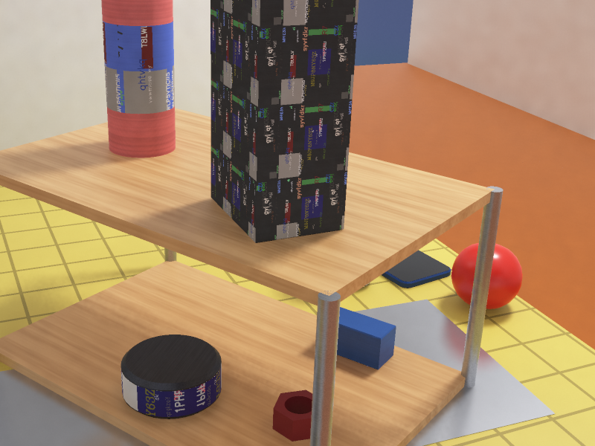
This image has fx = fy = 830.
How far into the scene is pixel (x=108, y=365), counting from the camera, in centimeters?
75.5 centimeters
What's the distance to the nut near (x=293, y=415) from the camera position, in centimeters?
66.3 centimeters
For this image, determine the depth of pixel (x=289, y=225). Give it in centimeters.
58.0 centimeters
